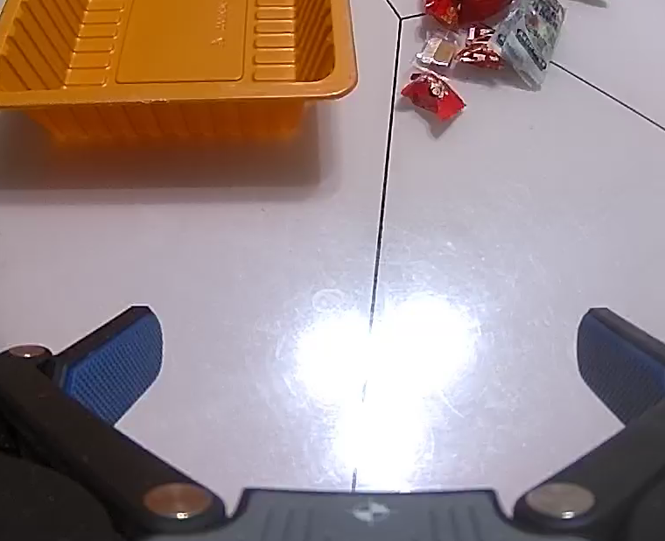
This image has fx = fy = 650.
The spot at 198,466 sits 31 cm from the camera.
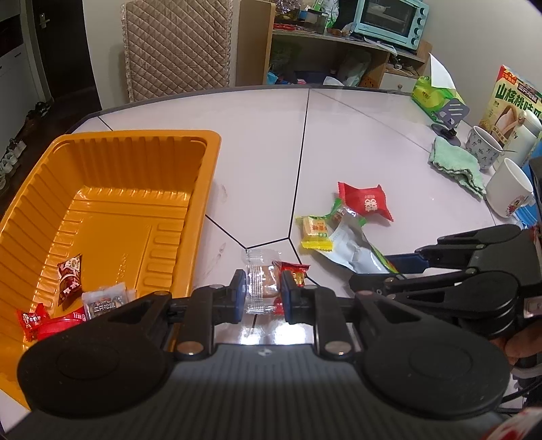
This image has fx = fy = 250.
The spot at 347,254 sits 22 cm from the camera.
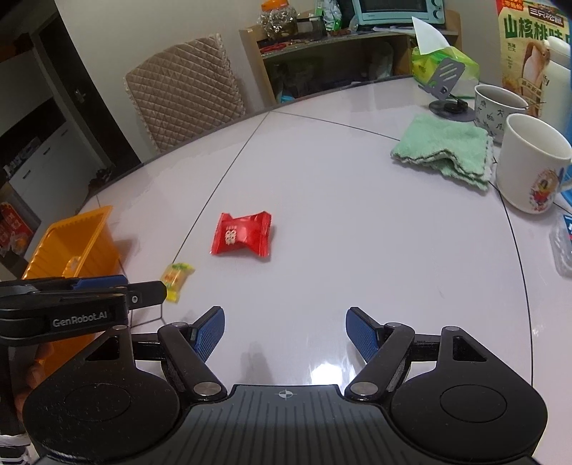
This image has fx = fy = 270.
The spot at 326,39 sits 73 cm from the camera.
